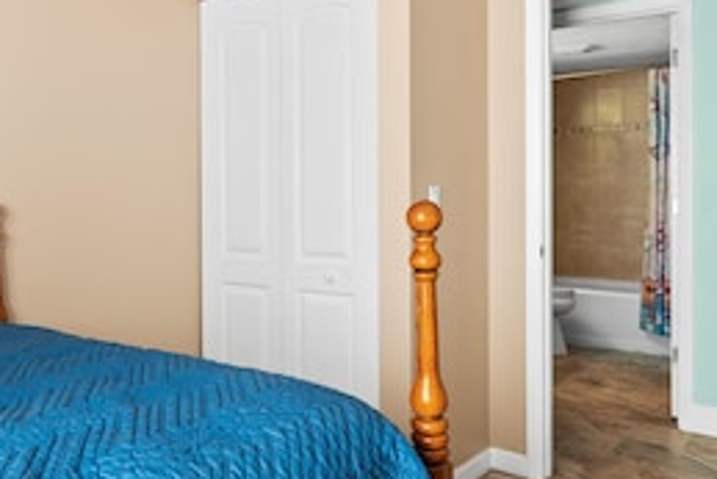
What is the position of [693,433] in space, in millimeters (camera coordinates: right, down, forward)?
(1517, 910, 4041)

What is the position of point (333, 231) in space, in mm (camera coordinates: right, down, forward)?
(-127, -37, 2989)

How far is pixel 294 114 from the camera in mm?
3049

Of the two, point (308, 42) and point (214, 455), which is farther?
point (308, 42)

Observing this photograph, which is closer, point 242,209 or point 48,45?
point 48,45

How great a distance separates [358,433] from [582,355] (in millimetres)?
4607

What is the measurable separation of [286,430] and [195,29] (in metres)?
2.45

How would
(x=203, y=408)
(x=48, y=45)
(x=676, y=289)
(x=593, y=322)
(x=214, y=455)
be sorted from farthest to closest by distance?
(x=593, y=322), (x=676, y=289), (x=48, y=45), (x=203, y=408), (x=214, y=455)

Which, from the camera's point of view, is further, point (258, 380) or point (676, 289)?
point (676, 289)

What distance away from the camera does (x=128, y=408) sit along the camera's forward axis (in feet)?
4.38

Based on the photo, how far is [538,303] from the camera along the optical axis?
321 cm

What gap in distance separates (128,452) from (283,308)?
6.61 ft

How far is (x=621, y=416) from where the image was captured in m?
4.26

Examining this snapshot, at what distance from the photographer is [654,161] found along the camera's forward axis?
527 cm

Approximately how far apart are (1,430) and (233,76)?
2287 millimetres

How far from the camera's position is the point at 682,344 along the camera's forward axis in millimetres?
4142

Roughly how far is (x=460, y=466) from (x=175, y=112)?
1.87 metres

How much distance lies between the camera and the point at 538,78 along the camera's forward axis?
314 centimetres

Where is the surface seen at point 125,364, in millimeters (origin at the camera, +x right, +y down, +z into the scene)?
(-550, 292, 1666)

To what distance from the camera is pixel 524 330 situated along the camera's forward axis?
3.25 metres

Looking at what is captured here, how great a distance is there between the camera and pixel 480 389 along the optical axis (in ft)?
10.7

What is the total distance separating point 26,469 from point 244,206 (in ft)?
7.31

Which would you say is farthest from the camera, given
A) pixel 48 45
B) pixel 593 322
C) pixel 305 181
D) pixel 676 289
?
pixel 593 322
